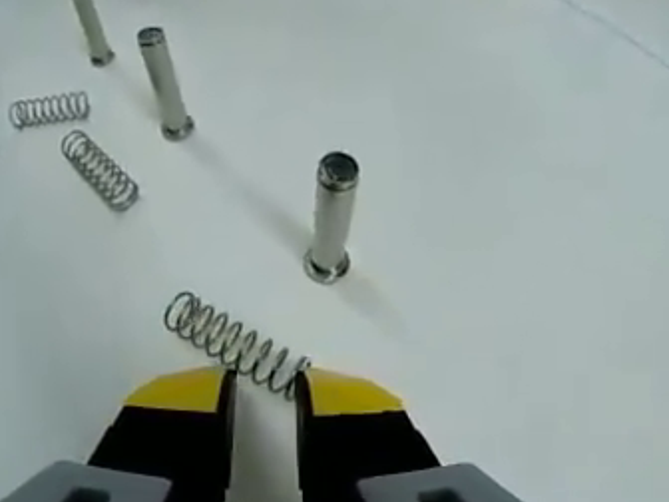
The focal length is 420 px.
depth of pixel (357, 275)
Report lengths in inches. Roughly 6.4 in from the viewpoint.
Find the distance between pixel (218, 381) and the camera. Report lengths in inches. Looks like 4.0 in.
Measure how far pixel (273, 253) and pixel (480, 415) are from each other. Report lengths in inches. About 4.0 in, straight-line.
